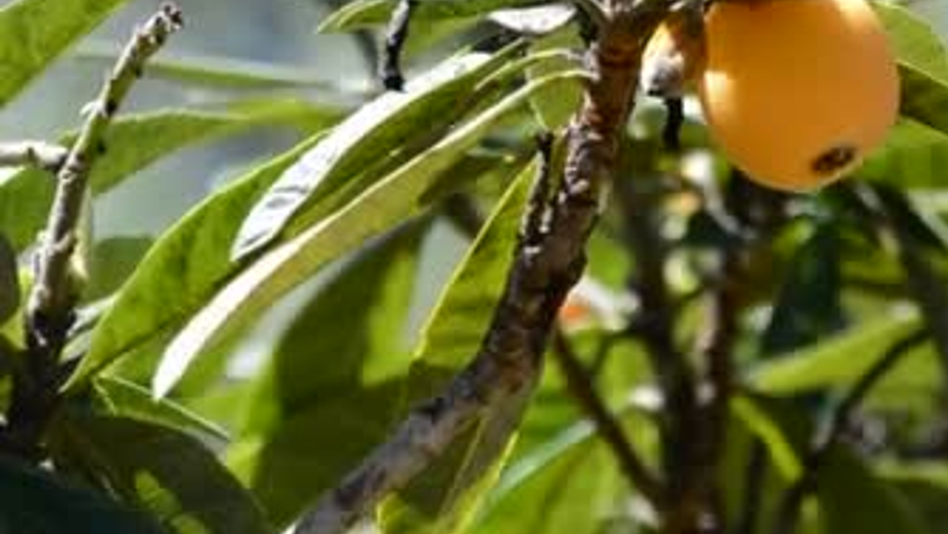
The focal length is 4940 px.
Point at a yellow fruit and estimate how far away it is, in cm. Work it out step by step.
Position in the image: (798, 86)
Edge pixels: (708, 52), (892, 120)
Apparent size = √((892 − 708)² + (120 − 52)²) = 196 px
Physical size ≈ 3.8 cm
Distance = focal length × physical size / apparent size = 4940 × 3.8 / 196 = 95.8 cm
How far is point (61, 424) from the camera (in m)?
1.002
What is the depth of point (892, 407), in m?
1.344
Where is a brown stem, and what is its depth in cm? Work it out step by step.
Position in the image: (605, 421)
Edge pixels: (552, 333), (659, 509)
Apparent size = √((659 − 552)² + (509 − 333)²) = 206 px
Physical size ≈ 5.0 cm
Distance = focal length × physical size / apparent size = 4940 × 5.0 / 206 = 119.9 cm
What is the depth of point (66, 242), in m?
0.984
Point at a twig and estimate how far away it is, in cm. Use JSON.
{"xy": [827, 444], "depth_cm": 124.9}
